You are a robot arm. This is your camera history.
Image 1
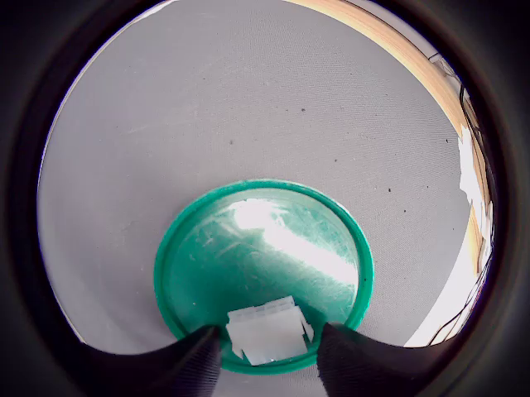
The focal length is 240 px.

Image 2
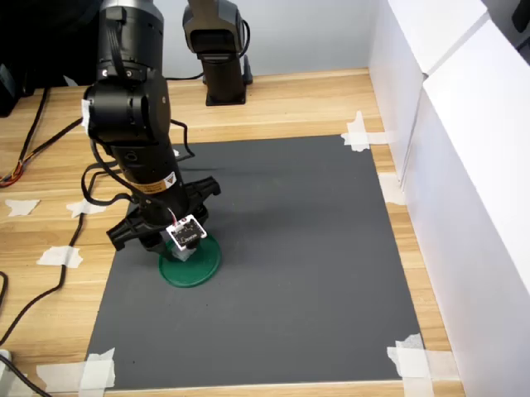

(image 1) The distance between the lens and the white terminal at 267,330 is 70 millimeters.
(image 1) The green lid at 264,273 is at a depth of 79 millimeters.
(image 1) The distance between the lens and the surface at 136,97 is 80 millimeters.
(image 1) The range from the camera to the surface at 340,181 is 84 millimeters.
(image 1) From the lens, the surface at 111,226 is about 79 millimeters away.
